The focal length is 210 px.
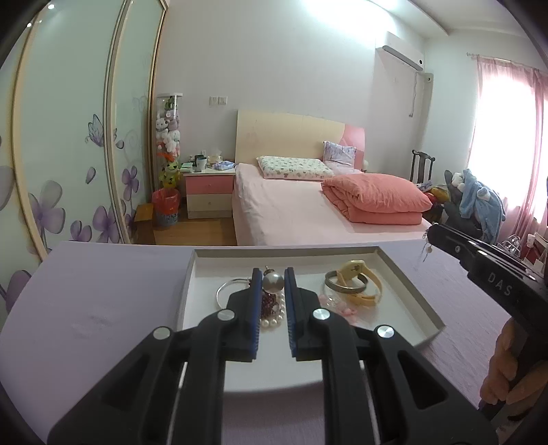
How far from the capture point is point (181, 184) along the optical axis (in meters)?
1.846

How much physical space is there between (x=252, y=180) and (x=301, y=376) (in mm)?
1563

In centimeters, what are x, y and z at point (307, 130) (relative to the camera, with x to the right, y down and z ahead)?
(35.5, -96.5, 202.8)

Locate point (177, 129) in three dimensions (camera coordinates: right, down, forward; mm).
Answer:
(-872, -859, 1639)

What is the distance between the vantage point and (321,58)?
5.628ft

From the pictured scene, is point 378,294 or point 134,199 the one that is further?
point 134,199

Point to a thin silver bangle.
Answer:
(226, 291)

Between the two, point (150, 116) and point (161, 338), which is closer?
point (161, 338)

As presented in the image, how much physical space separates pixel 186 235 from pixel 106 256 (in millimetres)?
1418

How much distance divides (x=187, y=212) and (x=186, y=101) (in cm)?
109.6

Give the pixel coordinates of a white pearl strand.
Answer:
[274,320]

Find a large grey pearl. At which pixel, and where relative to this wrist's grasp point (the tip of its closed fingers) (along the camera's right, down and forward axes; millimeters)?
[273, 282], offset (0, 2, -5)

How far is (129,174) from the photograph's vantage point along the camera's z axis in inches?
52.84

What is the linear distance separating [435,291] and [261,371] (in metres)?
0.341

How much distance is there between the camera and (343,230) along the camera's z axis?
44.35 inches

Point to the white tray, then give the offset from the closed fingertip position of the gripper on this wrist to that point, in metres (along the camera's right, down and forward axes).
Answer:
[411, 294], offset (0.216, 0.077, 0.133)

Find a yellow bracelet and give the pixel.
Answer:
(360, 281)

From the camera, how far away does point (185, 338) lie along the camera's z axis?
6.6 centimetres

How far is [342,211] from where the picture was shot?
1325mm

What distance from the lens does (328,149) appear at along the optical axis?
6.751 feet

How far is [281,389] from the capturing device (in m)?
0.135

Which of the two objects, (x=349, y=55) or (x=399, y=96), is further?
(x=399, y=96)
